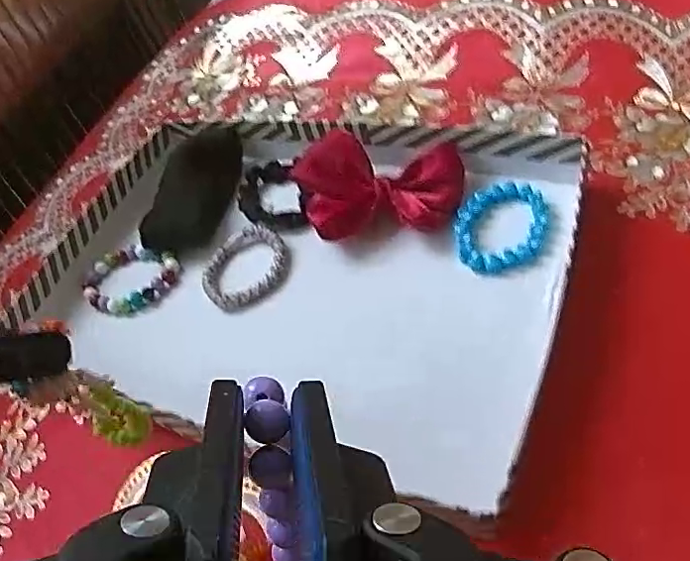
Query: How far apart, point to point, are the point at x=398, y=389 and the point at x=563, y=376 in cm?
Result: ~8.4 cm.
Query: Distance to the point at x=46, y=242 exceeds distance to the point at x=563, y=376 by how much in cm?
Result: ~19.4 cm.
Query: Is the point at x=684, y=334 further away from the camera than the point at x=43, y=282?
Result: No.
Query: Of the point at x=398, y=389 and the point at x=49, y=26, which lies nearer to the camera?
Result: The point at x=398, y=389.
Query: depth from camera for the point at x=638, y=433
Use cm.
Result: ~25.7 cm.
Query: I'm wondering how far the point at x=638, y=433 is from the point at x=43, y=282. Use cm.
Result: ~37.9 cm.
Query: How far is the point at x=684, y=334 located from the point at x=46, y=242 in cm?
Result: ~48.0 cm.
